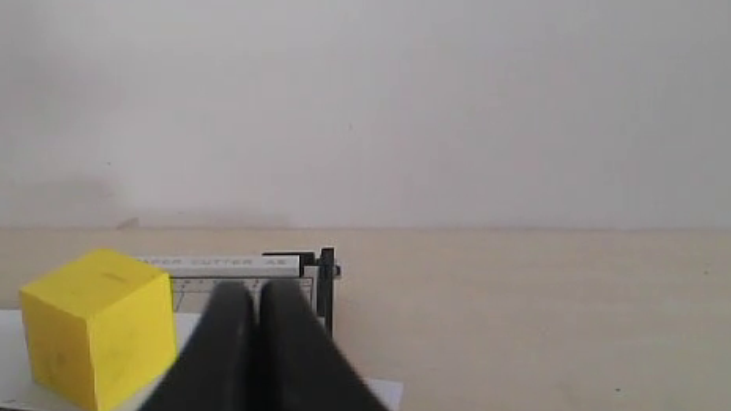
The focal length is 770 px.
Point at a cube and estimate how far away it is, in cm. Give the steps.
Pixel: (98, 314)
Opposite edges: (89, 254), (113, 406)
Span in the image = sqrt((113 - 89)**2 + (406 - 254)**2) = 154 px
Physical span ~ 8.8 cm
Distance from the camera = focal length * physical span / span in the image = 770 * 8.8 / 154 = 44.0 cm
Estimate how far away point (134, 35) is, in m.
0.66
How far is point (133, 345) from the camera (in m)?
0.43
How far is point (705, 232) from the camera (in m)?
0.67
